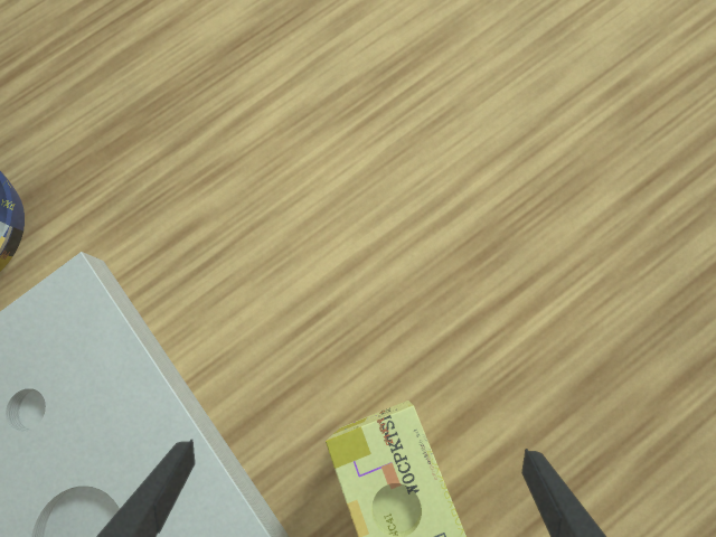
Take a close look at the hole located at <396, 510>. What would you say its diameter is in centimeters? 1.9cm
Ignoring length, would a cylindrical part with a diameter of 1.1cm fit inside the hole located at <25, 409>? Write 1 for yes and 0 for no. 1
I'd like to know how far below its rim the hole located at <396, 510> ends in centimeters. 0.7cm
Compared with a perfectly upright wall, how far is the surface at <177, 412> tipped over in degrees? 89°
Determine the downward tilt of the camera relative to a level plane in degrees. 76°
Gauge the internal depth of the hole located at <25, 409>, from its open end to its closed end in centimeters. 0.9cm
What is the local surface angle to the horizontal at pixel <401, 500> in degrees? 0°
